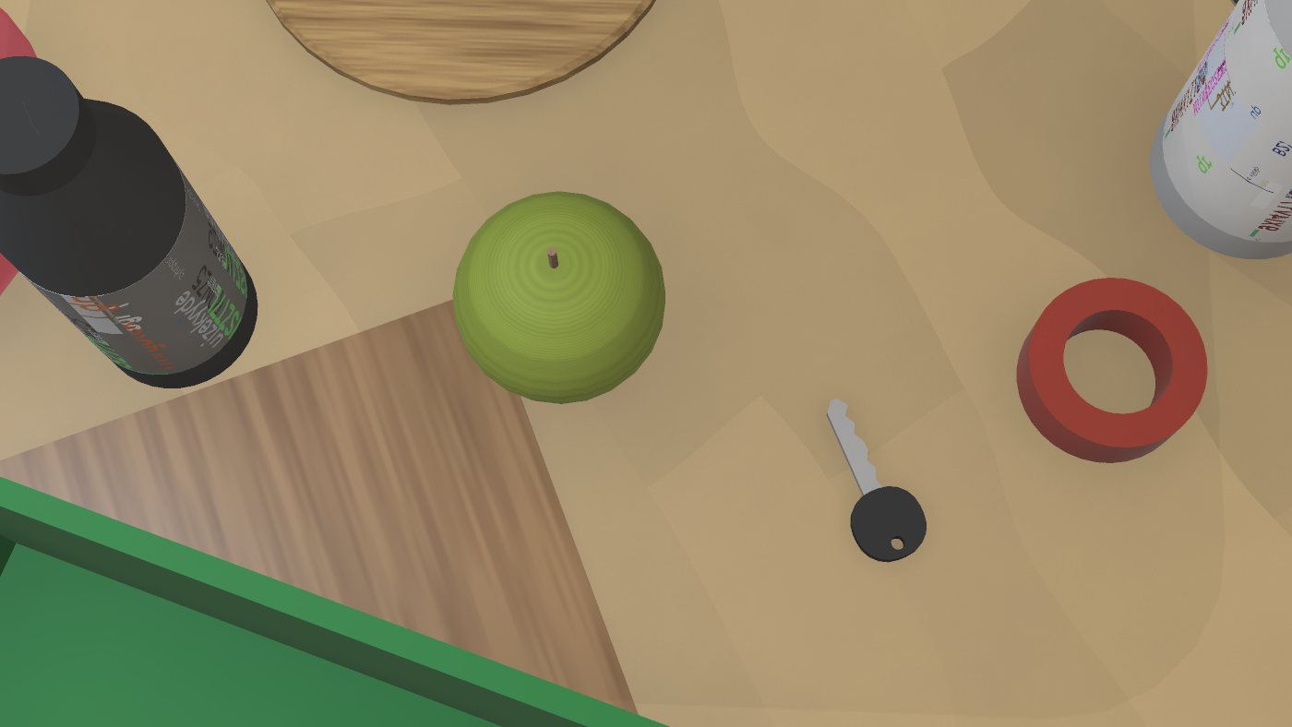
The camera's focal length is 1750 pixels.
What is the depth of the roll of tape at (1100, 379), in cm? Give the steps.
Physical size ≈ 5.6 cm
Edge pixels: (1044, 436), (1177, 303)
Apparent size = √((1177 − 1044)² + (436 − 303)²) = 188 px
Distance from the camera = focal length × physical size ÷ apparent size = 1750 × 5.6 ÷ 188 = 52.1 cm
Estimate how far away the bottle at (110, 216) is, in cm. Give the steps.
Physical size ≈ 4.9 cm
Edge pixels: (38, 289), (171, 156)
Apparent size = √((171 − 38)² + (289 − 156)²) = 188 px
Distance from the camera = focal length × physical size ÷ apparent size = 1750 × 4.9 ÷ 188 = 45.6 cm
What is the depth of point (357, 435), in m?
0.528
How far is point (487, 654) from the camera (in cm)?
50.8
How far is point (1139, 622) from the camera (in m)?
0.510
